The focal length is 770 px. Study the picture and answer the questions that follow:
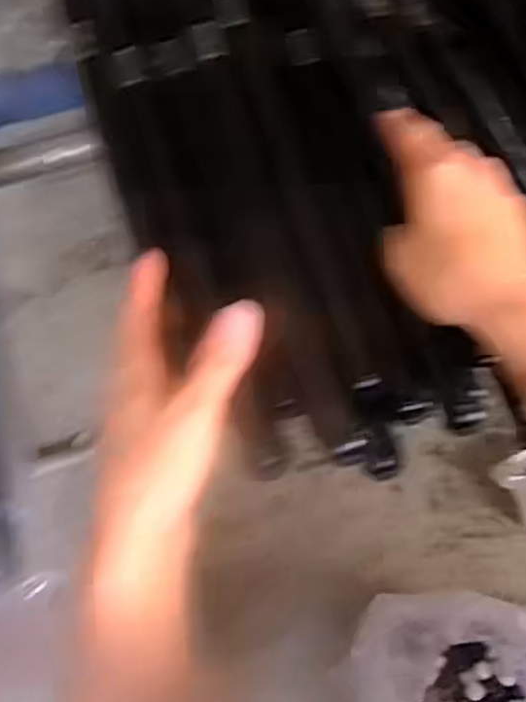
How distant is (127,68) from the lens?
1.815ft

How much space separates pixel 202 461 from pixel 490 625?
54.4cm

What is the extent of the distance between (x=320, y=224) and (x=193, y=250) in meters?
0.081

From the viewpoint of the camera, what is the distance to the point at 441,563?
90.2 centimetres

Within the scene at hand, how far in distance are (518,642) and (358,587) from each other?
208 mm

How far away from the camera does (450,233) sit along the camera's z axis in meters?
0.366

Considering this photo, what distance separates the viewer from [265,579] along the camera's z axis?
910mm

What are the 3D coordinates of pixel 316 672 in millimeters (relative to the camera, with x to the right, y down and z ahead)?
(60, 365, 833)

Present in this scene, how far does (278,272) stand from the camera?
438 millimetres

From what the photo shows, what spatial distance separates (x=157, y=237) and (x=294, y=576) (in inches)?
21.46

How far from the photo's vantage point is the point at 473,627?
780 millimetres

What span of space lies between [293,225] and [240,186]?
1.75 inches

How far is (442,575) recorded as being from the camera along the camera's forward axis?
89.5 cm

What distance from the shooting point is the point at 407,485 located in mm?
970

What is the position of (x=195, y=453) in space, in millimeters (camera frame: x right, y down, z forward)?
(-30, 48, 356)

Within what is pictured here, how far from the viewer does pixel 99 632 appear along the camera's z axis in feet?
1.064

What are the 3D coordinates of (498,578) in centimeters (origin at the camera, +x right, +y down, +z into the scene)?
(28.7, 27.8, 88.6)

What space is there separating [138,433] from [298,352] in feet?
0.349
